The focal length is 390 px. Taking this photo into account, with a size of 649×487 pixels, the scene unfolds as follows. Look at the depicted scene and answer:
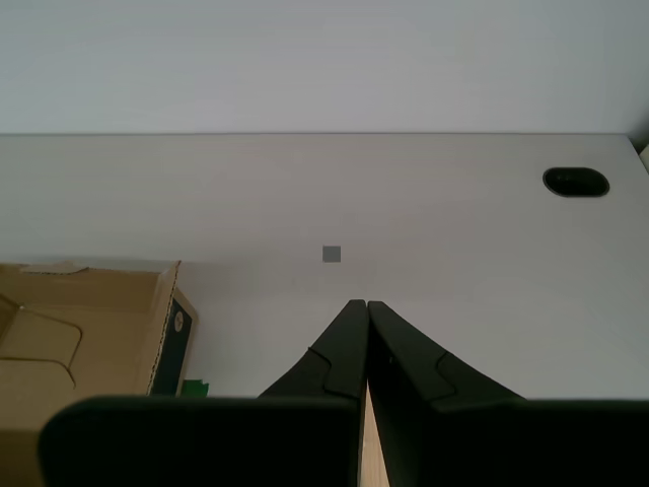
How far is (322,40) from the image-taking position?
530mm

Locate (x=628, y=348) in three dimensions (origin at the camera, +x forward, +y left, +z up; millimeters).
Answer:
(455, -343, -118)

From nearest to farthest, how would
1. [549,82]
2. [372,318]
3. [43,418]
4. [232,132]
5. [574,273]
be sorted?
1. [372,318]
2. [43,418]
3. [574,273]
4. [549,82]
5. [232,132]

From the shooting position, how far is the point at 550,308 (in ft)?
1.579

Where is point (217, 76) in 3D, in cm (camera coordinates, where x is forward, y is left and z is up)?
(57.7, 16.9, 25.0)

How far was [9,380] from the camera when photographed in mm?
442

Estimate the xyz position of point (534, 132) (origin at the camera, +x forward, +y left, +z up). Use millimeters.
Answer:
(649, -335, 189)

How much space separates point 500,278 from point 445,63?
309 millimetres

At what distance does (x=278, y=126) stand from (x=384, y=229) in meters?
0.261

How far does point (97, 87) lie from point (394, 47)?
0.448 metres

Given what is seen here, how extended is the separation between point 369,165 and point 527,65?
26.2cm

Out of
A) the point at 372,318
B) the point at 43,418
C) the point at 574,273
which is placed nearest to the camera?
the point at 372,318

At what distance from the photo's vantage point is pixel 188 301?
462 millimetres

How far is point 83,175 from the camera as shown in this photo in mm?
615

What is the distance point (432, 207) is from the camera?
0.565 metres

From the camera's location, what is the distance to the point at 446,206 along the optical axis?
1.855 feet

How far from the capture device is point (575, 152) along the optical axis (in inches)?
24.29

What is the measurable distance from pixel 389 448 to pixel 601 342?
491 mm

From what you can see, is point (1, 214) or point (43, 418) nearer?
point (43, 418)

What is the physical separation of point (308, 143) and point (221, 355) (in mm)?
356

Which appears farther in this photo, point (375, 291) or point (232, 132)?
point (232, 132)

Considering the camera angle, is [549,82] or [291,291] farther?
[549,82]

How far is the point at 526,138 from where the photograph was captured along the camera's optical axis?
0.639 metres
